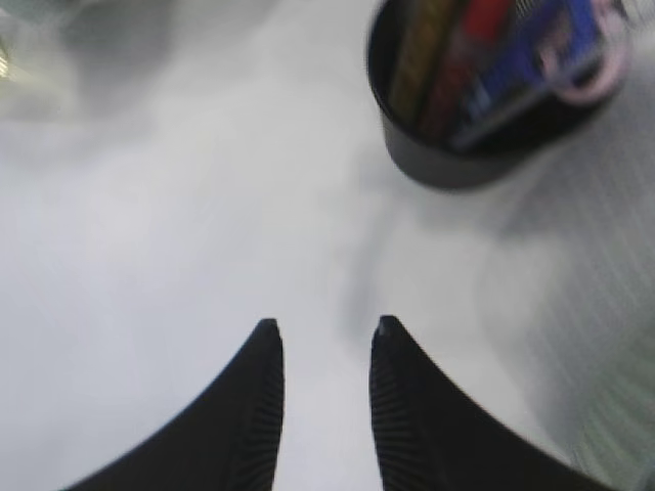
Prompt: Along the viewing direction, how far away is the spot at pixel (x=137, y=412)?
Response: 28.4 cm

Prompt: Estimate how far from the lens the spot at pixel (x=323, y=56) is.
Response: 27.7 cm

Prompt: Give me the depth of the spot at pixel (x=524, y=26).
Response: 16.1 cm

Prompt: Camera-to-spot at pixel (x=313, y=406) range?
Response: 26.9 cm

Prompt: Tell me which of the spot at pixel (x=467, y=284) and the spot at pixel (x=248, y=426) sits nearer to the lens.
Response: the spot at pixel (x=248, y=426)

Prompt: Please estimate how far the spot at pixel (x=467, y=284) lies from the spot at pixel (x=313, y=406).
Response: 10.4 cm

Prompt: Work out how far the spot at pixel (x=566, y=352) is from the camera's viewpoint.
Response: 24.8 cm

